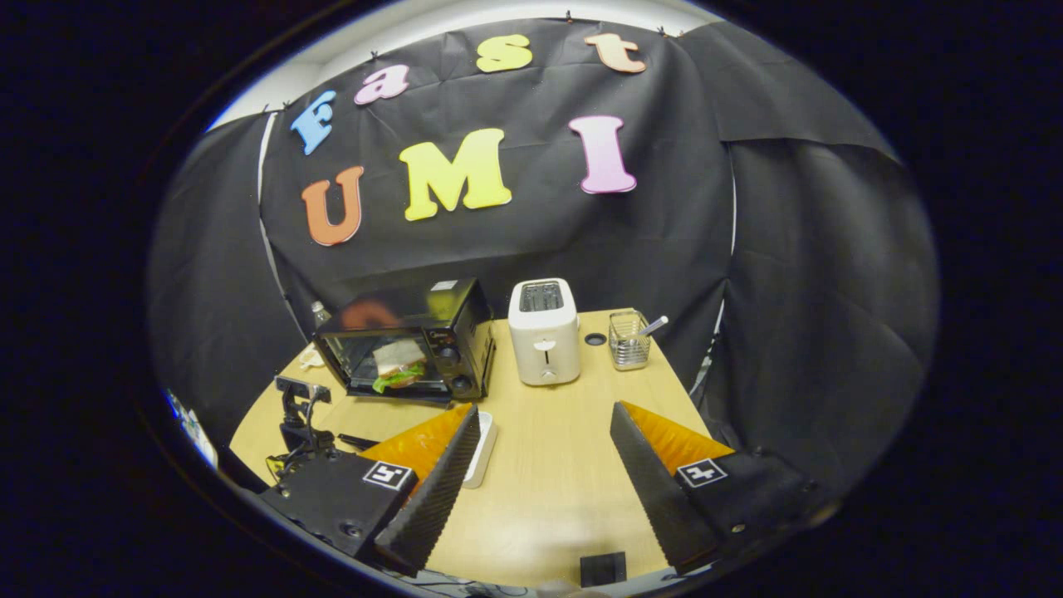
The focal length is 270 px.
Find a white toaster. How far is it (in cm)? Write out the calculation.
Location: (544, 321)
Edge pixels: (510, 335), (577, 328)
Apparent size = √((577 − 510)² + (335 − 328)²) = 67 px
Physical size ≈ 11.6 cm
Distance from the camera = focal length × physical size / apparent size = 270 × 11.6 / 67 = 46.7 cm
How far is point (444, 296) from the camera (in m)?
0.50
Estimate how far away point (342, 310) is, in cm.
51.1
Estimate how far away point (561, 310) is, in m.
0.46
